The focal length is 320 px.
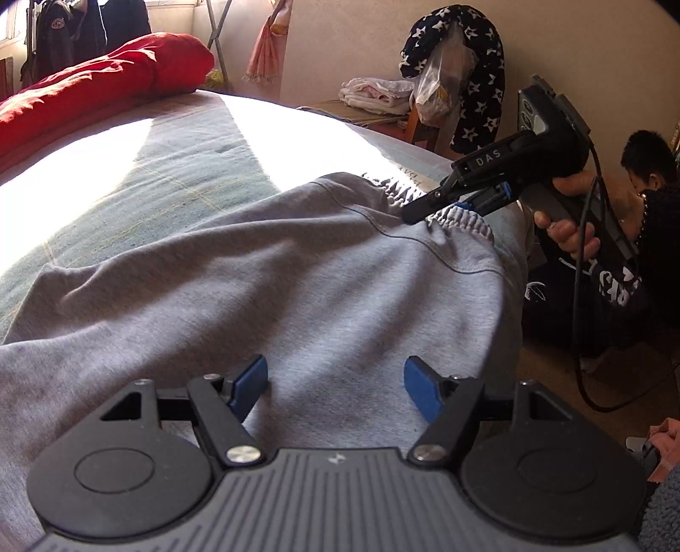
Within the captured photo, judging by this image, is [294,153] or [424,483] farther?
[294,153]

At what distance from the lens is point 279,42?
4.899ft

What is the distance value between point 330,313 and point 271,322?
0.121ft

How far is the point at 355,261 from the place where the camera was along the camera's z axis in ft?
0.753

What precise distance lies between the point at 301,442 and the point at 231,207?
225 mm

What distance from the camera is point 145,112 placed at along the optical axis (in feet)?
1.819

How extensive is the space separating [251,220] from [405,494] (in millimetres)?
224

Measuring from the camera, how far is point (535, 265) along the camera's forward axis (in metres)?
0.979

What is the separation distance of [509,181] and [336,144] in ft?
1.061

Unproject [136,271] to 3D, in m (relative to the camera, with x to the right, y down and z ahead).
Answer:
(-0.135, -0.011, 0.184)

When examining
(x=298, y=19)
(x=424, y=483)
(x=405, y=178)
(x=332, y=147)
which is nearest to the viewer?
(x=424, y=483)

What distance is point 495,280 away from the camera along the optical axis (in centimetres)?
21.7

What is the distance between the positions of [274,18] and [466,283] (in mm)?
2040

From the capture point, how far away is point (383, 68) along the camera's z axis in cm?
127.7

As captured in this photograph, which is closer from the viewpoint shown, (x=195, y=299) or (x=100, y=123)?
(x=195, y=299)

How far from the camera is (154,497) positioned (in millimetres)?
43

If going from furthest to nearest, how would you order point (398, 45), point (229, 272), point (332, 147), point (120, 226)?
1. point (398, 45)
2. point (332, 147)
3. point (120, 226)
4. point (229, 272)

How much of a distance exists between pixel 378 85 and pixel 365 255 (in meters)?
1.135

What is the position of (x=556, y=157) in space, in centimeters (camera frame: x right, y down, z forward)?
(16.3, -9.6, 17.8)

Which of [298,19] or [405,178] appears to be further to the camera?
[298,19]

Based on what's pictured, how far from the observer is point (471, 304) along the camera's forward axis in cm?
20.8

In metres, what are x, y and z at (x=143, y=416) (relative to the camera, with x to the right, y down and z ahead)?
(-0.051, 0.035, 0.068)

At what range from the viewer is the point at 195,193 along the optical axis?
0.292 metres
